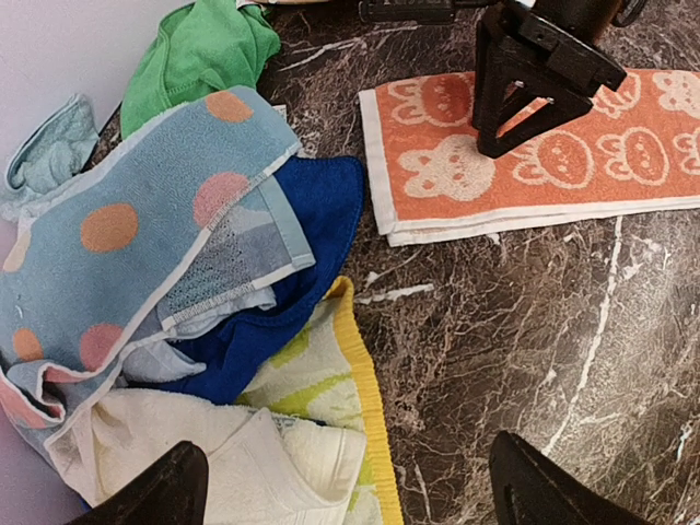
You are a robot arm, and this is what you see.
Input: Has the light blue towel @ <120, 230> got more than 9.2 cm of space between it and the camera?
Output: Yes.
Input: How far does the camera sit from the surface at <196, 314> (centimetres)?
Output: 22.7
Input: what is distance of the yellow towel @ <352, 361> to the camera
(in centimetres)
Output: 22.7
